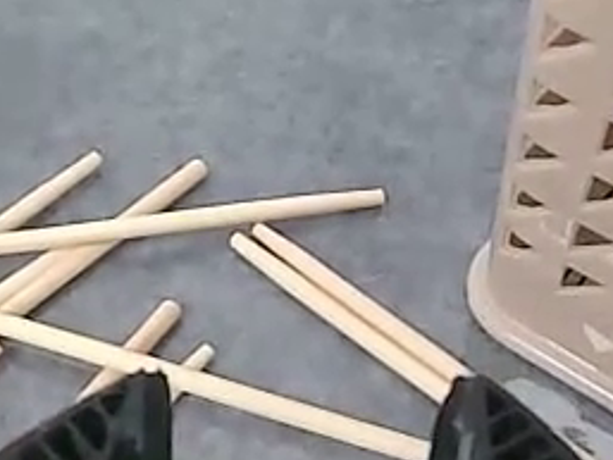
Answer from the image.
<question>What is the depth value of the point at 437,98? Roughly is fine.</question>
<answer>31 centimetres</answer>
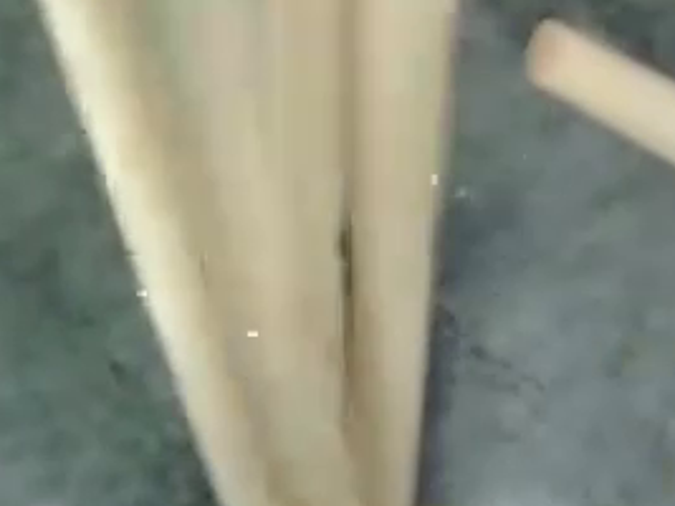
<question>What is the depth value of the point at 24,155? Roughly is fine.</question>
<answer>11 centimetres</answer>
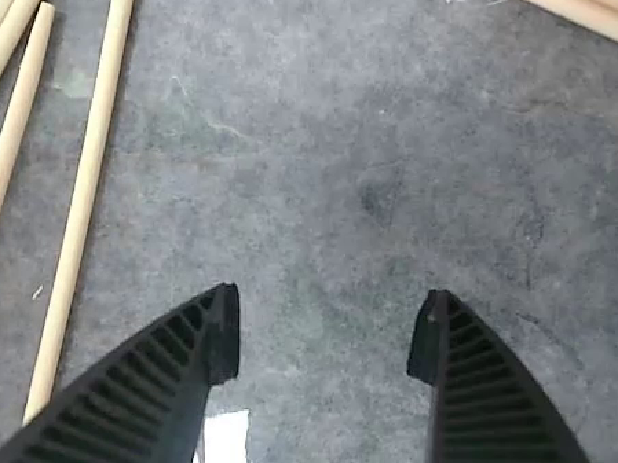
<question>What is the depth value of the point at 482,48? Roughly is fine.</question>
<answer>15 centimetres</answer>
